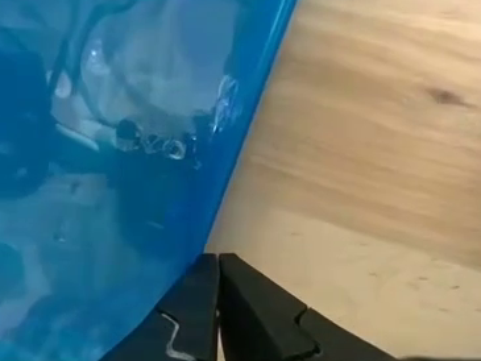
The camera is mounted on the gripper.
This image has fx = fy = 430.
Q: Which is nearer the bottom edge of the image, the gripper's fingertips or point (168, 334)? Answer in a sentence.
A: Point (168, 334) is closer to the bottom edge than the gripper's fingertips.
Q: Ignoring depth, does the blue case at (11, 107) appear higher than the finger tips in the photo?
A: Yes.
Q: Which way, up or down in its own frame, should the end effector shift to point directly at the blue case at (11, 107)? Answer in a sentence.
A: For pointing at the blue case at (11, 107), the required vertical shift in the gripper's frame is up.
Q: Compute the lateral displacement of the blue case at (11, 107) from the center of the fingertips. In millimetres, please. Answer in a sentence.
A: The off-center distance of the blue case at (11, 107) from the gripper centerline is 55 mm left.
